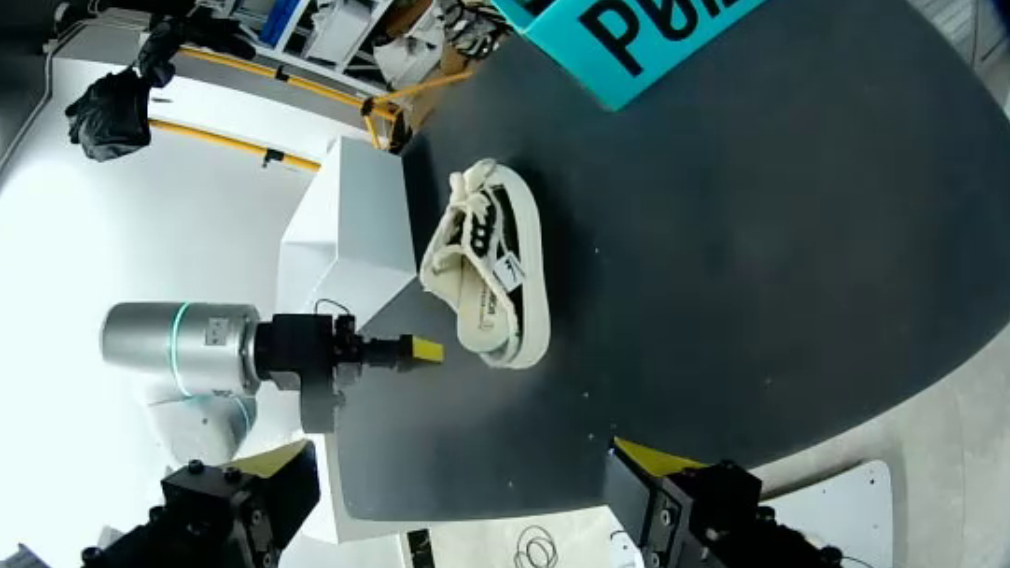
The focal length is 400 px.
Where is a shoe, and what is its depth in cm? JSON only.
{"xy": [491, 268], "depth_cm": 39.2}
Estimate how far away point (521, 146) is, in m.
0.491
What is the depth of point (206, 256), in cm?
154.4
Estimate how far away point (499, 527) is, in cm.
136.0
